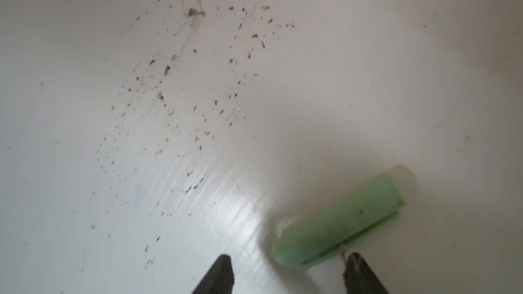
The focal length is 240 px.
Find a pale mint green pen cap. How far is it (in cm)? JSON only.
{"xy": [340, 223], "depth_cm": 10.1}
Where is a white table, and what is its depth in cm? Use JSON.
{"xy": [458, 70], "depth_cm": 9.6}
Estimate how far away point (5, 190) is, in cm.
15.1
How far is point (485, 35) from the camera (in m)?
0.095
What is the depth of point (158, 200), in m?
0.126
